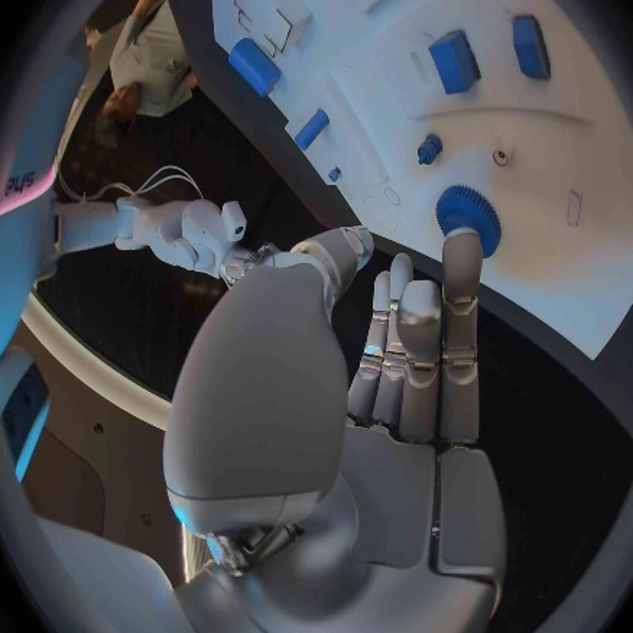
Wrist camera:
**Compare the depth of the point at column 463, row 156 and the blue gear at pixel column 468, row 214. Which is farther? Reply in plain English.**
I think the blue gear at pixel column 468, row 214.

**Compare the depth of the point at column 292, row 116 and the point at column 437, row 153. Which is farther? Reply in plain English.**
I think the point at column 292, row 116.

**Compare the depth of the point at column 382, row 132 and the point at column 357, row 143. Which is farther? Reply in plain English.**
I think the point at column 357, row 143.

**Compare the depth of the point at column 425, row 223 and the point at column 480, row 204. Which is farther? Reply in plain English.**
I think the point at column 425, row 223.

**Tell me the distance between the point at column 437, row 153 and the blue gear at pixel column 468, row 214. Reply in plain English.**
Just about 4.7 centimetres.

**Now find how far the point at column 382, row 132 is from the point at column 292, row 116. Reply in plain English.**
Estimated: 15.5 centimetres.

